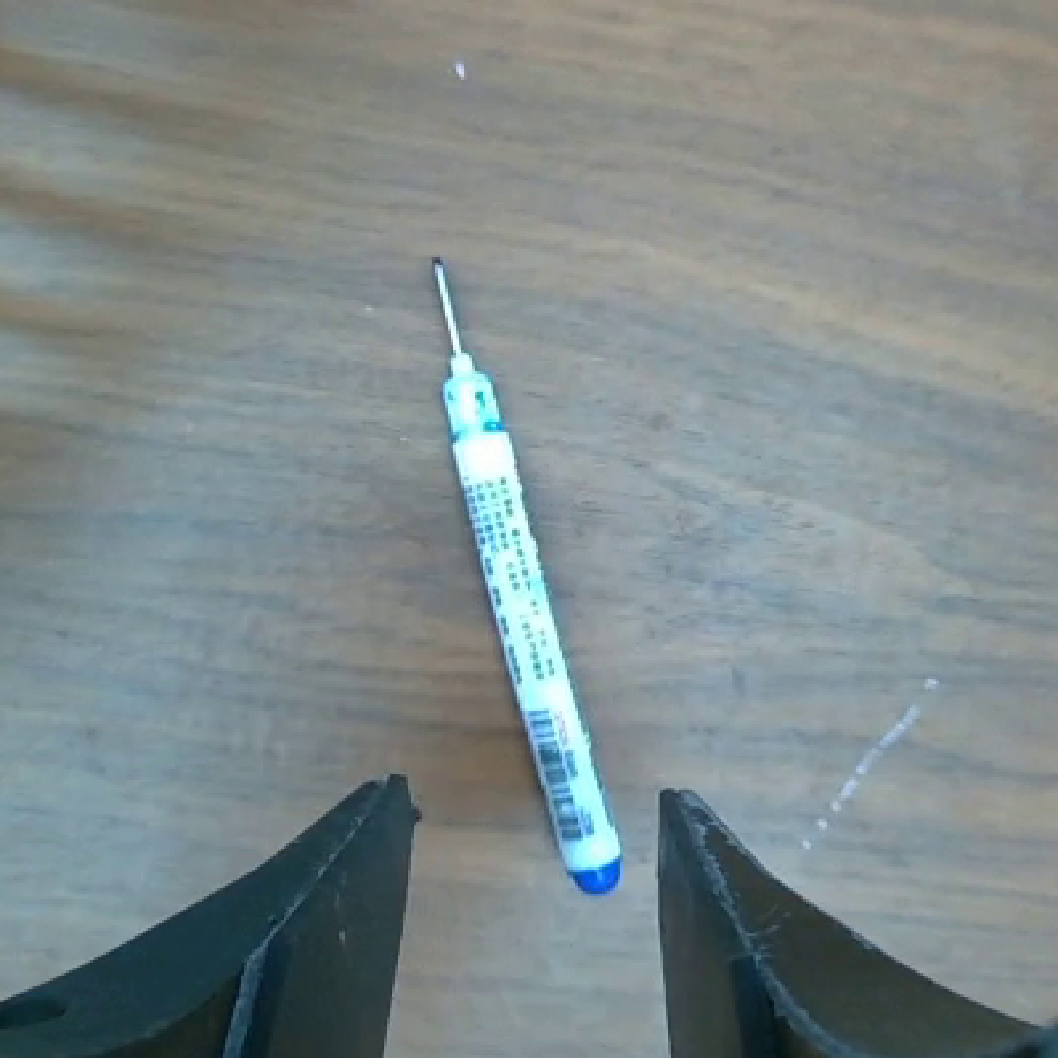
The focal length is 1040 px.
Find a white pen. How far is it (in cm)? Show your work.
Location: (560, 743)
Edges: (435, 283), (600, 892)
Size in pixels = sqrt((600 - 435)^2 + (892 - 283)^2) = 631 px
Actual size ≈ 12.4 cm
Depth = focal length * actual size / size in pixels = 1040 * 12.4 / 631 = 20.4 cm
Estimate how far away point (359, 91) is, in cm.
19.6
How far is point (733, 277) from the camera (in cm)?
20.6
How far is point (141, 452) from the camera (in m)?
0.197
